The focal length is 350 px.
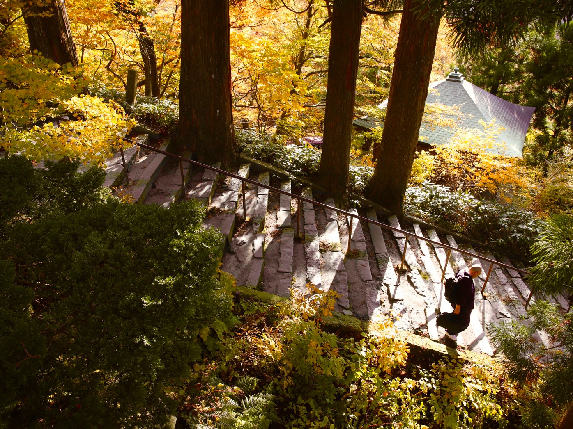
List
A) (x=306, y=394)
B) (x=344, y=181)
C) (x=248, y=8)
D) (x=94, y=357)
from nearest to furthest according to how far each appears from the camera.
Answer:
(x=94, y=357) → (x=306, y=394) → (x=344, y=181) → (x=248, y=8)

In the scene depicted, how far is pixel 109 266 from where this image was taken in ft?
7.52

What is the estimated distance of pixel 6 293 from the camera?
6.48ft

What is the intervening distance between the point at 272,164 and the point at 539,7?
5340 mm

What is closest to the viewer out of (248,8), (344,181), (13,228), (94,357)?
(94,357)

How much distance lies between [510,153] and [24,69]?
1458 centimetres

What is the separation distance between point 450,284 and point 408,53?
13.7 ft

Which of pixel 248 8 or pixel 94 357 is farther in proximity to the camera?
pixel 248 8

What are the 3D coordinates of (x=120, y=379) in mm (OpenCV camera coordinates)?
(-963, 957, 2020)

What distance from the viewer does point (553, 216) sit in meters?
2.84

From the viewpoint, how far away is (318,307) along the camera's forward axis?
3930mm

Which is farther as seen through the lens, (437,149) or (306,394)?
(437,149)

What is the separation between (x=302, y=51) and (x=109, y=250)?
11020mm

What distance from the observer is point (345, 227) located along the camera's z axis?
22.1 ft

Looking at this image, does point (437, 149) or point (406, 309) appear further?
point (437, 149)

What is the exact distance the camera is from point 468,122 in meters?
13.2

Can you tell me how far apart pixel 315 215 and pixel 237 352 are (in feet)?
12.8

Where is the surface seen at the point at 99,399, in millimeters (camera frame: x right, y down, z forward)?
(-1036, 1024, 1931)

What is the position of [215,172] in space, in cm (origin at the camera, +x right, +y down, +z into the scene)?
(-129, -76, 636)

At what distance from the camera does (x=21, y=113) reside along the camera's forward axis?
376cm

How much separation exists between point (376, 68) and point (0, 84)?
10142mm

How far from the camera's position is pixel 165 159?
6141mm

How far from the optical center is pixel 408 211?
26.3 ft
